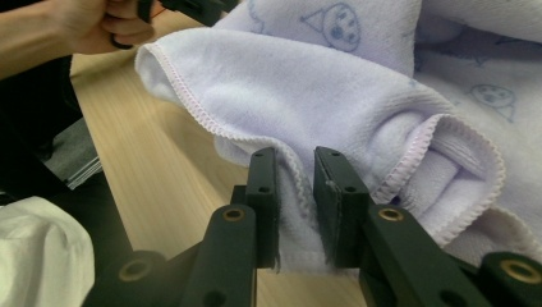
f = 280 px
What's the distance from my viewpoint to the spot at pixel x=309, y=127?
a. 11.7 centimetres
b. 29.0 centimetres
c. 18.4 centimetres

a.

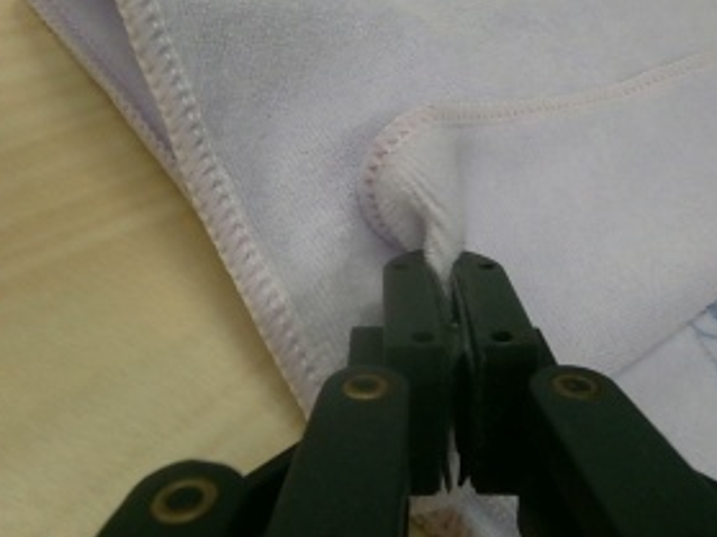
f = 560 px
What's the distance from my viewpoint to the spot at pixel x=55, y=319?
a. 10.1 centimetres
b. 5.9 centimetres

a.

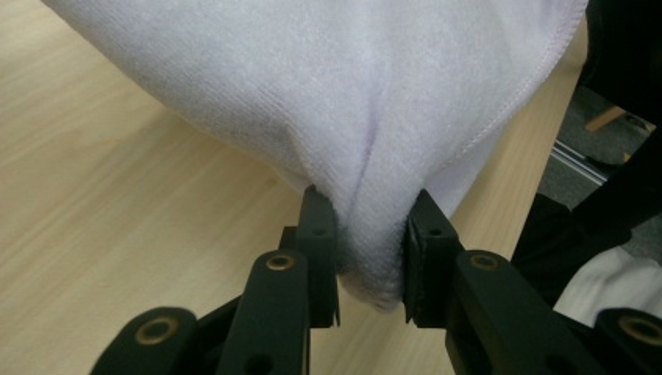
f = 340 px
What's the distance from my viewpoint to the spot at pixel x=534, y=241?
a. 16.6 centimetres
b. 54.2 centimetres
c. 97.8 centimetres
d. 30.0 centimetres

d.

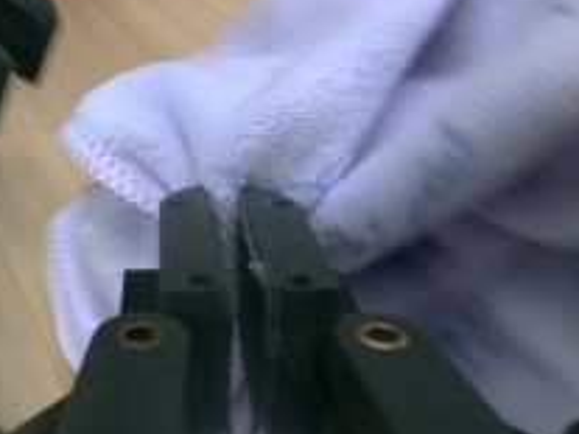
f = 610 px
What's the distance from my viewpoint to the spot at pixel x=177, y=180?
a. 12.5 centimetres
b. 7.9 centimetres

a.

